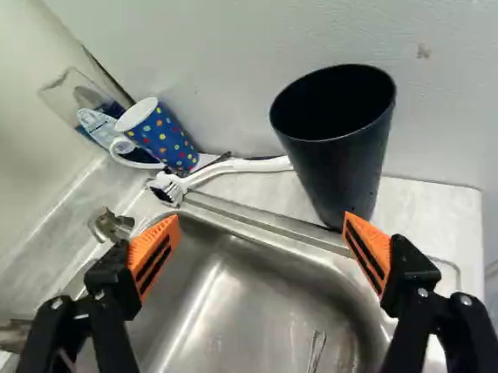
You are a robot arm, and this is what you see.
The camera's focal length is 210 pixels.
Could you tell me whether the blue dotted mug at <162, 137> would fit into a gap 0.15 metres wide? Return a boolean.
true
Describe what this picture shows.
A gripper with orange-padded fingers is held over a metal sink, with a dark cup, a white-handled brush and a polka-dot mug along the back edge.
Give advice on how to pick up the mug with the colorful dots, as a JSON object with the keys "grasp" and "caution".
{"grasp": "close the fingers around the body or take it by the handle", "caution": "grip gently, as it may be breakable, and avoid knocking the items beside it"}
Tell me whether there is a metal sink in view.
Yes, there is.
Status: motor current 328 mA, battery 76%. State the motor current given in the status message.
The motor current is 328 mA.
